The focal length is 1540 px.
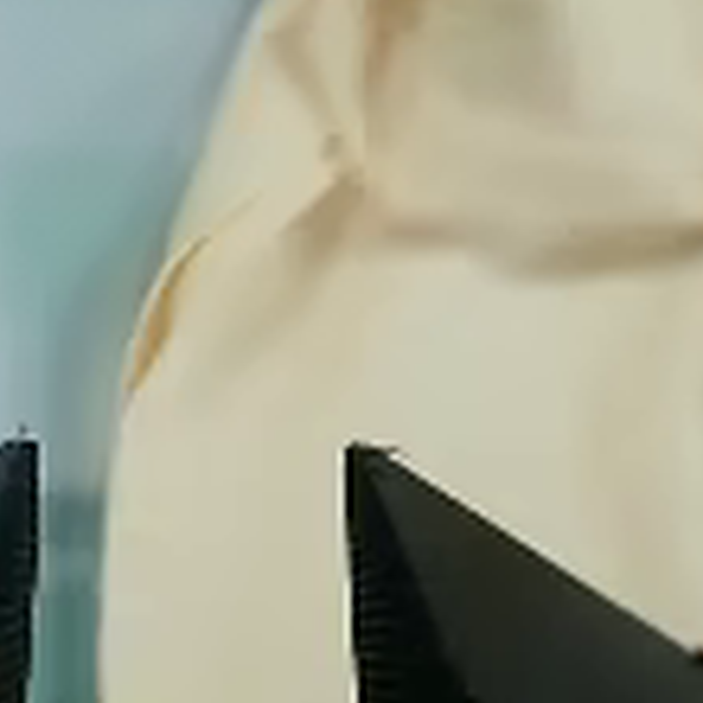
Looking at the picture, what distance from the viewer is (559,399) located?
35.1 centimetres

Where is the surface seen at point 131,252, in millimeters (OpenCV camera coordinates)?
(-46, -21, 318)

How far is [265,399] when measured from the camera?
1.070ft

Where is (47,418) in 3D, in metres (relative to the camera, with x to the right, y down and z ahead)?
(-0.062, 0.014, 0.312)

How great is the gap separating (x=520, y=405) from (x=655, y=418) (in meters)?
0.034

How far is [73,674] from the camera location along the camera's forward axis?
1.037 feet

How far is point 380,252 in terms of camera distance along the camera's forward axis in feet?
1.101

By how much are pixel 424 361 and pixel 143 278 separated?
65mm

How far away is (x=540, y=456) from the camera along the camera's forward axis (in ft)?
1.145

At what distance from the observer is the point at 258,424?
1.067 ft

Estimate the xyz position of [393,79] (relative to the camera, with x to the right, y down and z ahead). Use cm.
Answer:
(0.9, -6.0, 33.6)

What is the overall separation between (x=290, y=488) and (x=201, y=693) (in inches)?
1.80

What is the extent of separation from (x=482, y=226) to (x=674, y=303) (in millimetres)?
54

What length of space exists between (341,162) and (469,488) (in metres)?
0.077

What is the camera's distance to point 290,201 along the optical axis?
1.059 ft

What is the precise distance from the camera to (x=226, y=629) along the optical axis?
32.1 cm

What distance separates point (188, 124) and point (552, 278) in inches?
3.53

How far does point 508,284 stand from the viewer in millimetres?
347
